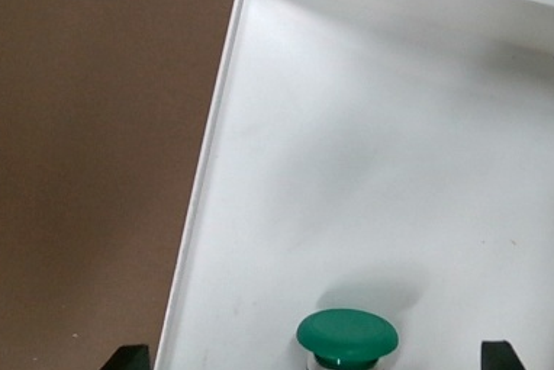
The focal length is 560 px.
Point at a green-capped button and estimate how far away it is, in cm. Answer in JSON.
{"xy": [347, 338], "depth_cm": 20.2}
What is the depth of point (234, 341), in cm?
22.7
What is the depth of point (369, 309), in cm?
23.1
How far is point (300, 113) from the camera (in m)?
0.225
